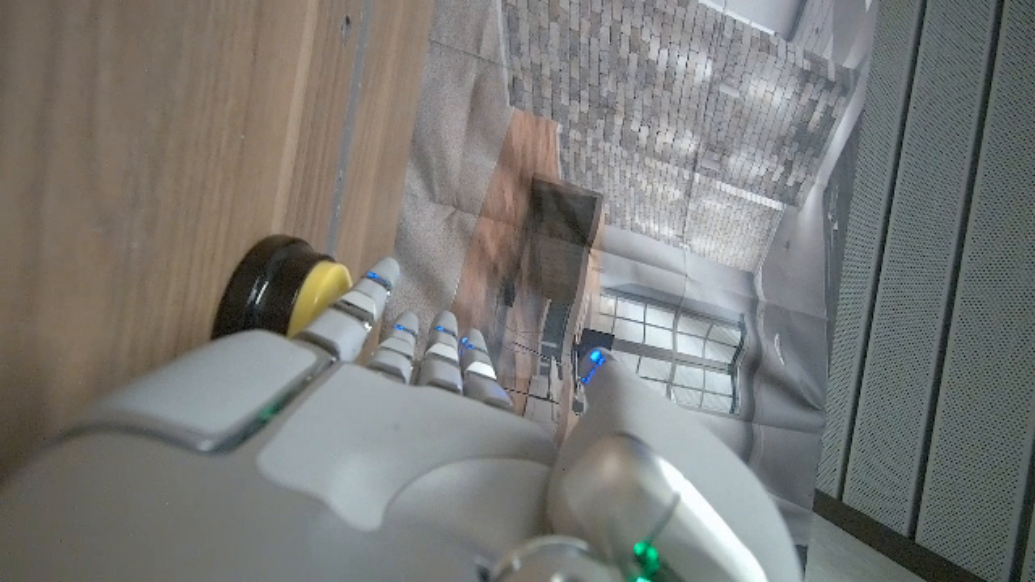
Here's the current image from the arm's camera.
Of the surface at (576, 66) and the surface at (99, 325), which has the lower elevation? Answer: The surface at (99, 325).
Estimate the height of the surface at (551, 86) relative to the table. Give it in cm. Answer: 19.4 centimetres.
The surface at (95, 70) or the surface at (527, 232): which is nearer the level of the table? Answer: The surface at (95, 70).
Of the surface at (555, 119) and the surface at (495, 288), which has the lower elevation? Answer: The surface at (495, 288).
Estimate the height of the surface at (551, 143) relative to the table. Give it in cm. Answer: 20.8 centimetres.
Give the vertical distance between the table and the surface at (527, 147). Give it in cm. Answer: 17.1 centimetres.
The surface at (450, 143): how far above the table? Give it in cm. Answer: 5.3 centimetres.
